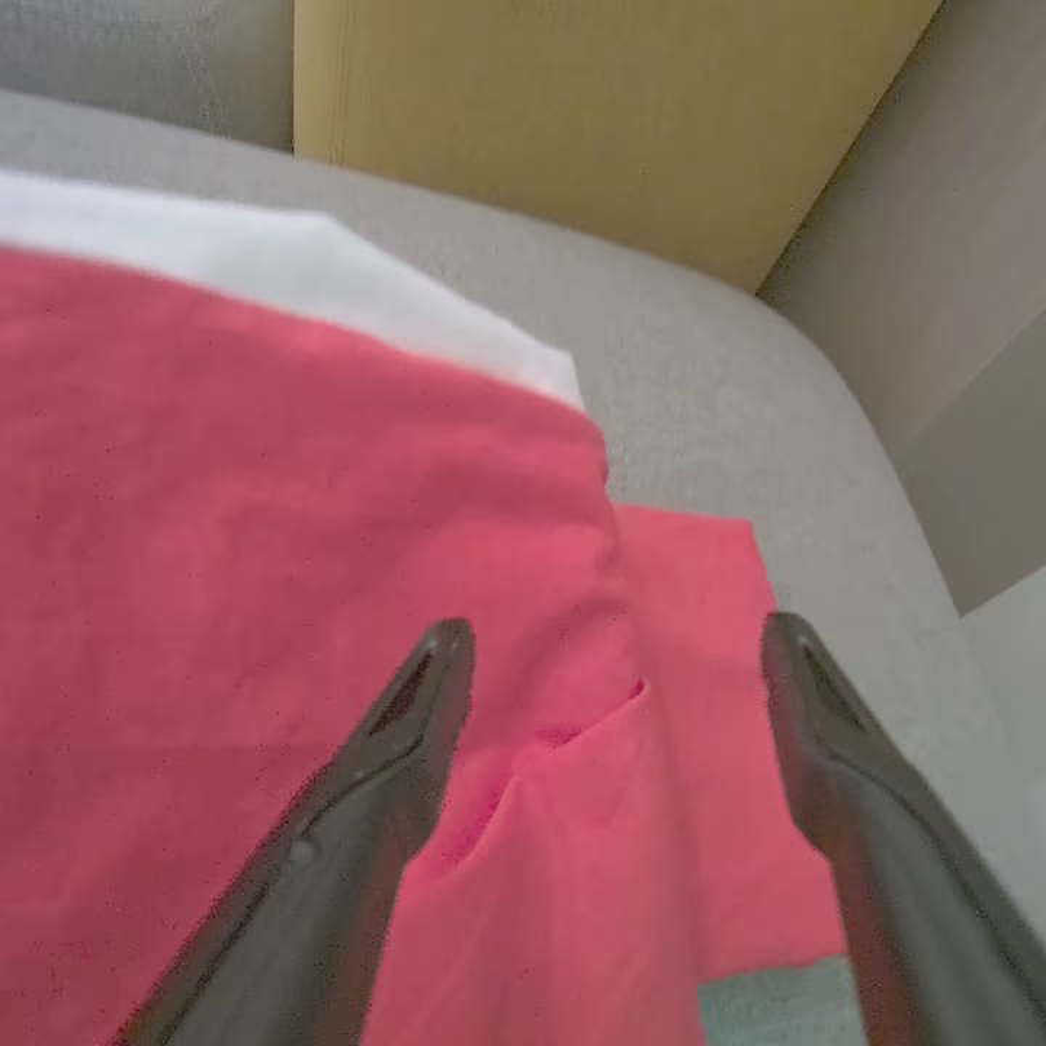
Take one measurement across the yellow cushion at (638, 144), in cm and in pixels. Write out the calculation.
True size ≈ 31.2 cm
Edge pixels: (297, 144), (849, 144)
Size in the image = 849 - 297 = 552 px
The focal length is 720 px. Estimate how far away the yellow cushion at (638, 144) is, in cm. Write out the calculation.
Depth = focal length * true size / size in the image = 720 * 31.2 / 552 = 40.7 cm
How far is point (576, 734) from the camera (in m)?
0.14
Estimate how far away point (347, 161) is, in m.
0.38
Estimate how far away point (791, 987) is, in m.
0.18
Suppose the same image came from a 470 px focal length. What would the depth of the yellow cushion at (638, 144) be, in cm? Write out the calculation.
Depth = focal length * true size / size in the image = 470 * 31.2 / 552 = 26.6 cm
